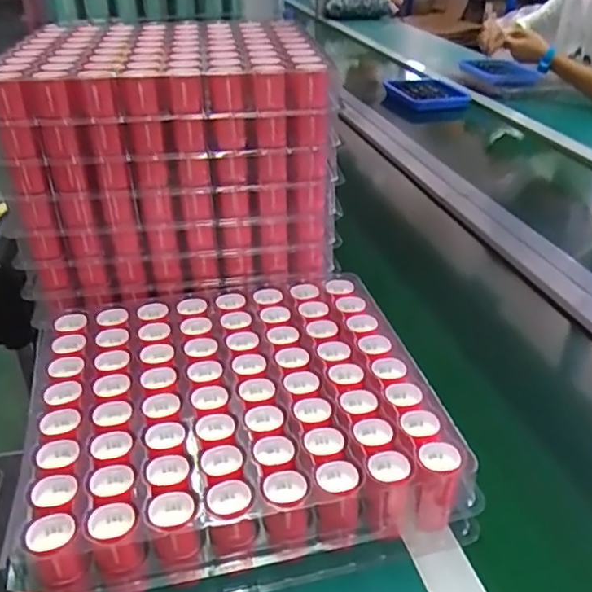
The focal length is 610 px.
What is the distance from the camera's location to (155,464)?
0.449m

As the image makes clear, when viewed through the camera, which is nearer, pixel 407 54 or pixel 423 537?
pixel 423 537

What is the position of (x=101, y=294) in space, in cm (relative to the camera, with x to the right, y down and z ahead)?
(-20.2, -0.2, 63.0)

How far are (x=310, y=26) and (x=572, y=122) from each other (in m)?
1.134

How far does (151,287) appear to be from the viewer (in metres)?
0.641

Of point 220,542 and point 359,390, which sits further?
point 359,390

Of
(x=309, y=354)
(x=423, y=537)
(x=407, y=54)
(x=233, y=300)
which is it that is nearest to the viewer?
(x=423, y=537)

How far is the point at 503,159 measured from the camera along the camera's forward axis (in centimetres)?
158.0

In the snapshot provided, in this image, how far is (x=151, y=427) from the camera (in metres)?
0.476

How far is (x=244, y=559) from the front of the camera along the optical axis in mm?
418

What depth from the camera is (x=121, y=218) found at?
2.017 ft

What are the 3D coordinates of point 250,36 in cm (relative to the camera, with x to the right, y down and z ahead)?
(-6.0, -33.9, 80.1)

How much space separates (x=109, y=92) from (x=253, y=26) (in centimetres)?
27.4

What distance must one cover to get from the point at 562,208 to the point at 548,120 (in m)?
0.287

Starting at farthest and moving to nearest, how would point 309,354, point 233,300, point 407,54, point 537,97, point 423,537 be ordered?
1. point 407,54
2. point 537,97
3. point 233,300
4. point 309,354
5. point 423,537

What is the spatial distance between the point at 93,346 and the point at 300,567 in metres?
0.273

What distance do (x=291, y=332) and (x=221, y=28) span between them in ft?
1.429

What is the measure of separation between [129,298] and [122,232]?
6.8 centimetres

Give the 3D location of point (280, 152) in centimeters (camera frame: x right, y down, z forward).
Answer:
(-1.5, -13.7, 58.3)

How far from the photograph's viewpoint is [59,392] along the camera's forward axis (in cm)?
51.0

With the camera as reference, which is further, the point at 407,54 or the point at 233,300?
the point at 407,54

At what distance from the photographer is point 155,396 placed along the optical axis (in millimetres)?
509

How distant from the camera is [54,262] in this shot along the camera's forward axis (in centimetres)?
62.1
